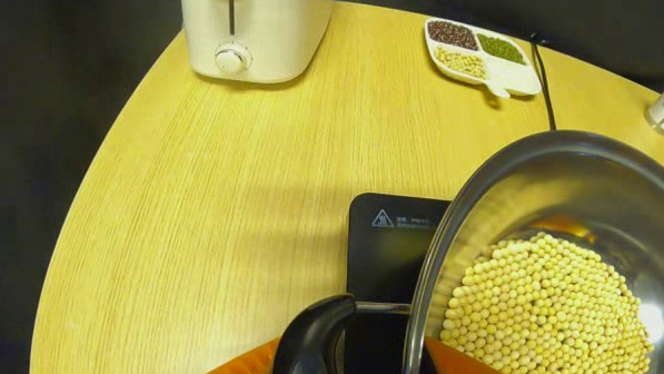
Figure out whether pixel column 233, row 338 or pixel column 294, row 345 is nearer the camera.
From the camera's viewpoint, the closer of pixel column 294, row 345 and pixel column 233, row 338 is pixel column 294, row 345.

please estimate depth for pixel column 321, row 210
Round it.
The camera's distance to pixel column 321, row 210 comes out to 10 in.

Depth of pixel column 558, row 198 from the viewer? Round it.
Pixel column 558, row 198 lies at roughly 7 in from the camera.

